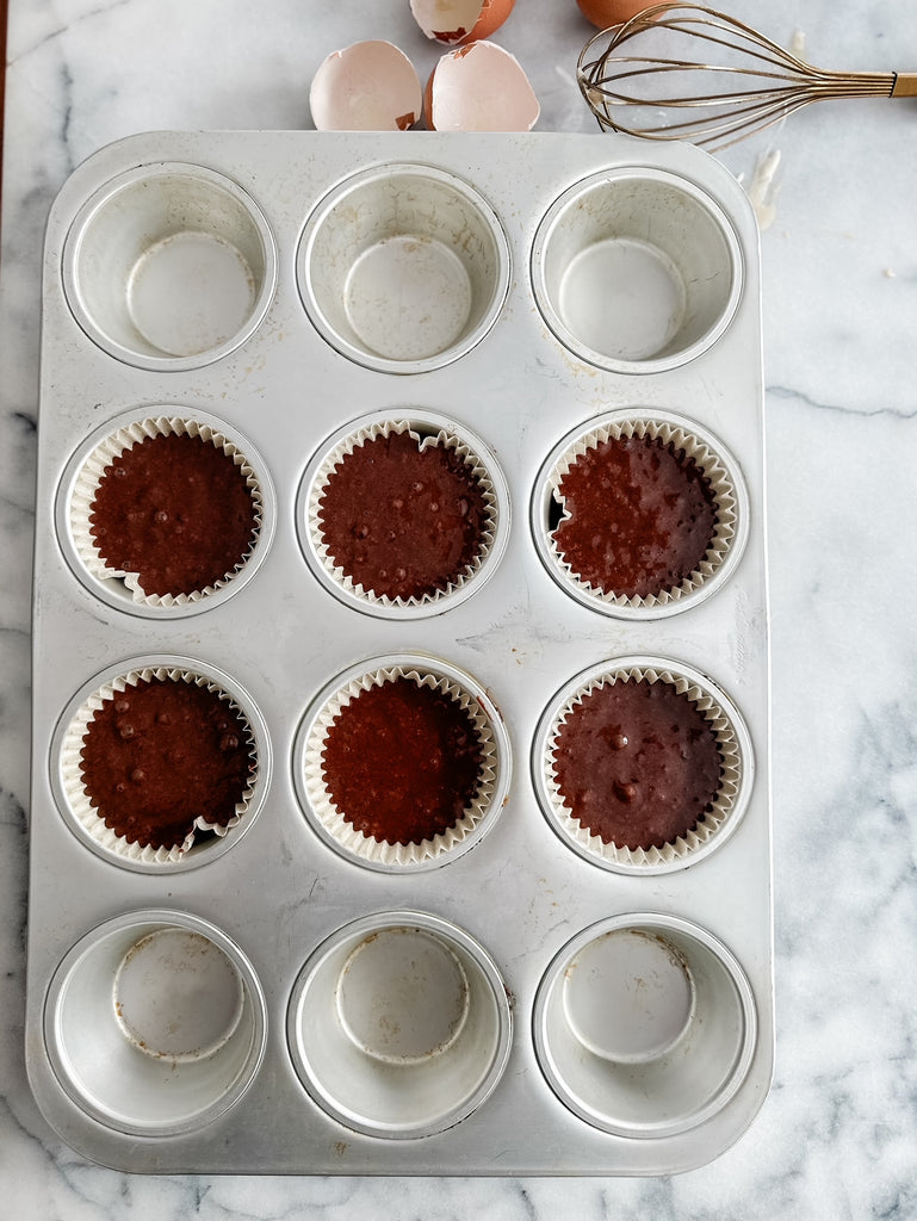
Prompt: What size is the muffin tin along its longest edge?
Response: It comes to about 13.4 in.

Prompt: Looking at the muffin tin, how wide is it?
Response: It's about 9.4 in across.

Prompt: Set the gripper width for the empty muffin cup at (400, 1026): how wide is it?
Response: 3.0 in or so.

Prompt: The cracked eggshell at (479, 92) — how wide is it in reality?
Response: About 1.5 in, judging by the image.

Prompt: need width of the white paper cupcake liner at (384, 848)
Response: My estimate is 2.6 in.

